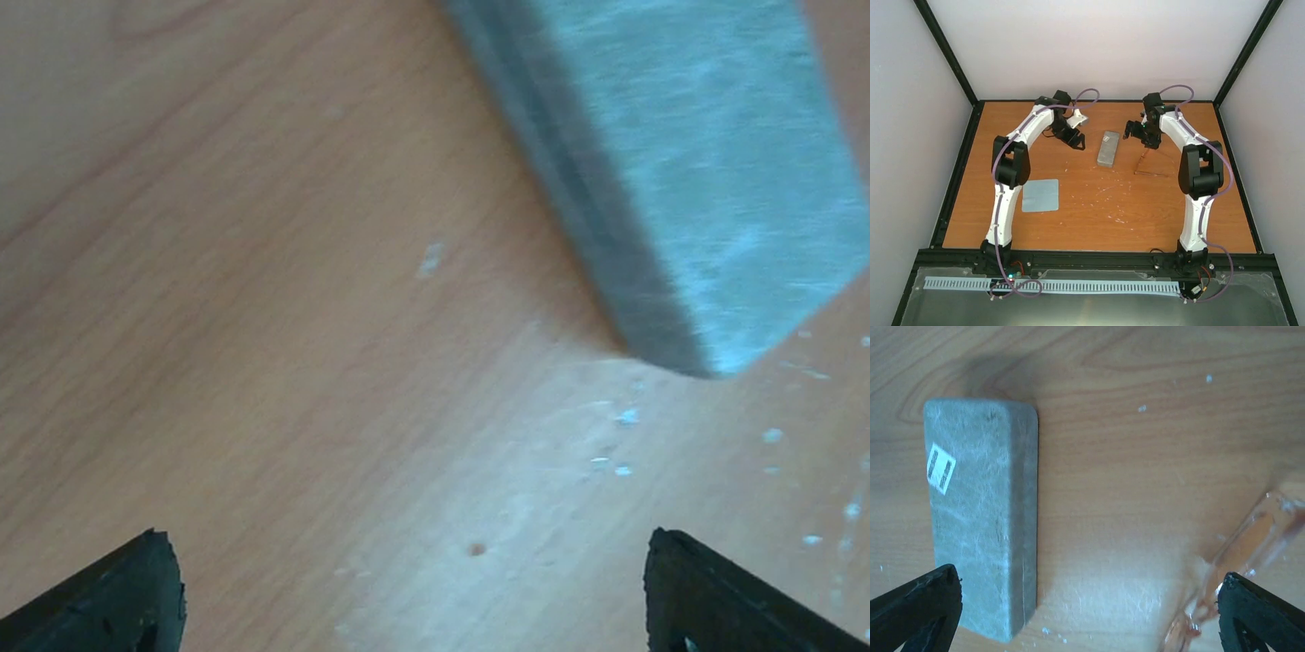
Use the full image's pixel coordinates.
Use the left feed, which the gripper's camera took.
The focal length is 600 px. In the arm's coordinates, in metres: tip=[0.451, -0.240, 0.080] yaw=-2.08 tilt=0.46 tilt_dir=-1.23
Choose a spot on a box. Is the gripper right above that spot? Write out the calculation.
Box: at (683, 152)
Where the gripper would land: (334, 463)
Error right in the picture ≈ 0.074 m
Error up in the picture ≈ 0.075 m
Picture right, in the arm's axes = (cos(yaw), sin(yaw)) = (cos(-2.08), sin(-2.08)) = (-0.487, -0.873)
Picture up, in the arm's axes = (-sin(yaw), cos(yaw)) = (0.873, -0.487)
Move = error right × picture right + error up × picture up = 0.074 × (-0.487, -0.873) + 0.075 × (0.873, -0.487) = (0.029, -0.101) m
Goal = tip + move = (0.451, -0.240) + (0.029, -0.101) = (0.480, -0.341) m
Distance to move = √(0.029² + (-0.101)²) = 0.105 m
Lined up (within 0.02 m)? 0.105 ≥ 0.02, so no
